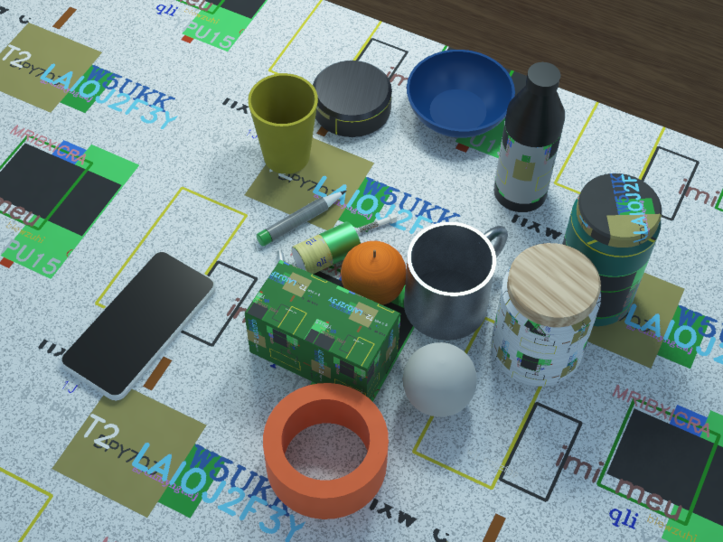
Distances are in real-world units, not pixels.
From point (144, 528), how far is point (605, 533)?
39.8 centimetres

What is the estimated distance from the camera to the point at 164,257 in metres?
1.161

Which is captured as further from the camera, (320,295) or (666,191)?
(666,191)

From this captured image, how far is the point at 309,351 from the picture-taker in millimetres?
1050

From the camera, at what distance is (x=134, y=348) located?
43.52 inches

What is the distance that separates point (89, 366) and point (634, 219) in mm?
512

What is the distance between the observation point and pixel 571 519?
1027mm

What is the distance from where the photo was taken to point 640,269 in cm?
105.9

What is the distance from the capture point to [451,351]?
1.044 meters

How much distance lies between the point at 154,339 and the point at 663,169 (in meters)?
0.553

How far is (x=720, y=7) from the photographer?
266.1cm

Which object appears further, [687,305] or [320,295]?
[687,305]

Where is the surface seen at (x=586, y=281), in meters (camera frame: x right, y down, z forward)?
(0.193, 0.009, 1.017)

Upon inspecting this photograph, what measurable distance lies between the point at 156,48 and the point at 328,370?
0.473 metres

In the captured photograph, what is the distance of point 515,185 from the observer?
3.844 ft

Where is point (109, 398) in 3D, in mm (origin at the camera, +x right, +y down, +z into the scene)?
(-231, 117, 1084)

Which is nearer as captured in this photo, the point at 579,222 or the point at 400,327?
the point at 579,222

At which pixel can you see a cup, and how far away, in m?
(284, 107), 1.218 m
